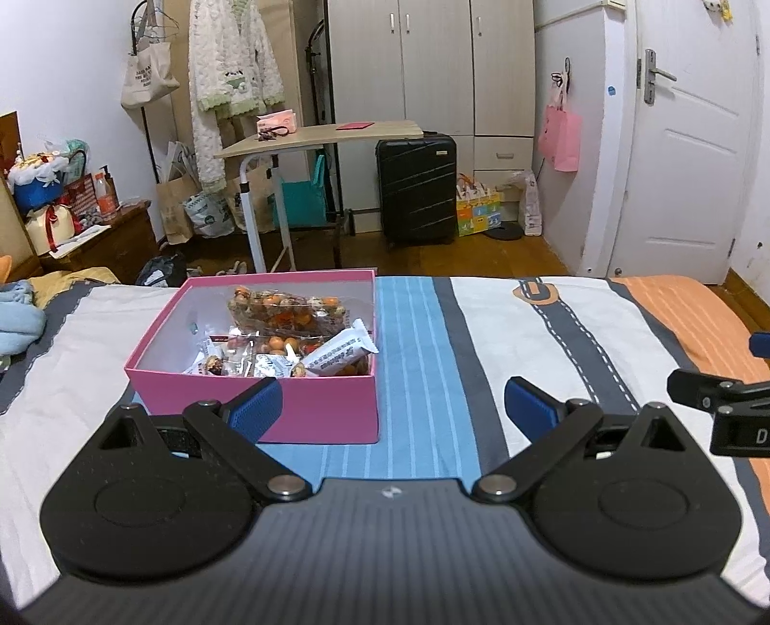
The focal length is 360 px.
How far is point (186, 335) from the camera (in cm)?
47.0
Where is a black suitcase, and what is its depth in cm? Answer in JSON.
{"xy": [417, 188], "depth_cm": 159.1}
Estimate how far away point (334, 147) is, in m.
1.638
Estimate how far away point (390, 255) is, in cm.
171.3
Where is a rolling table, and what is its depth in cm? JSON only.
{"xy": [318, 140], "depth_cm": 88.4}
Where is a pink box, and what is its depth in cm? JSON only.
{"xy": [318, 409], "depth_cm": 34.1}
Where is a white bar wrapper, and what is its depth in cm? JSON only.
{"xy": [340, 356], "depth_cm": 34.9}
